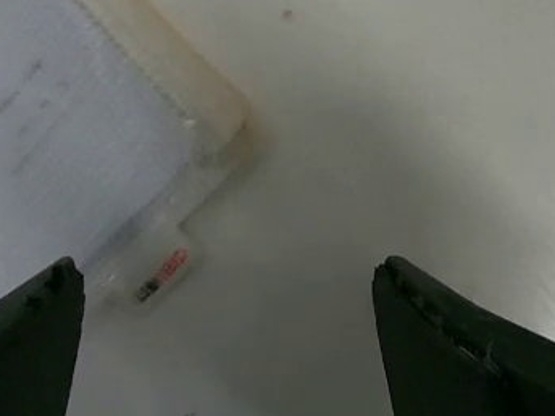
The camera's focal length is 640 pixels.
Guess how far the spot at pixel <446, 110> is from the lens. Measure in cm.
The spot at pixel <446, 110> sits about 15.9 centimeters away.
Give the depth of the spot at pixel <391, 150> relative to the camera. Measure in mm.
Somewhere near 161 millimeters.
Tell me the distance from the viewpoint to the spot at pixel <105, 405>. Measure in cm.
Maybe 17.3 centimeters.
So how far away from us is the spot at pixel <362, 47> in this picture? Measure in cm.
Maybe 16.4 centimeters.
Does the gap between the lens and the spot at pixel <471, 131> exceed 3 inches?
yes
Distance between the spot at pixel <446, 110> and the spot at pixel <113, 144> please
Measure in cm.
Somewhere around 8.9 centimeters.
